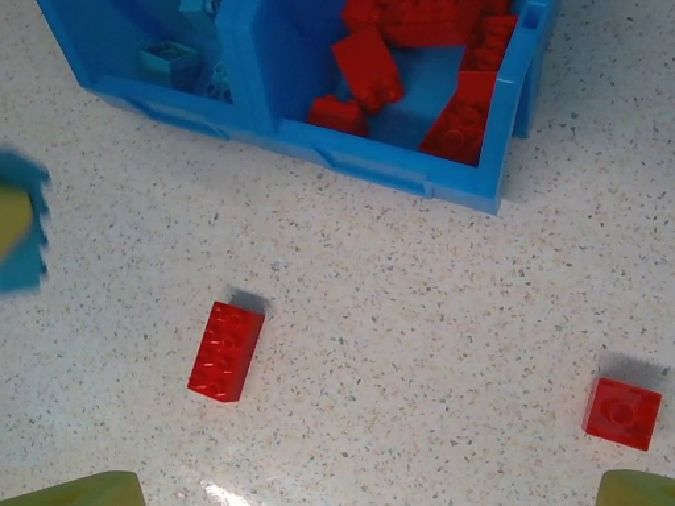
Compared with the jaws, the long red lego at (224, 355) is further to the left in the image.
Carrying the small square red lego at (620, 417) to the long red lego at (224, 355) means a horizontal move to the left in the frame.
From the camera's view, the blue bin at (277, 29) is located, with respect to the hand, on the left.
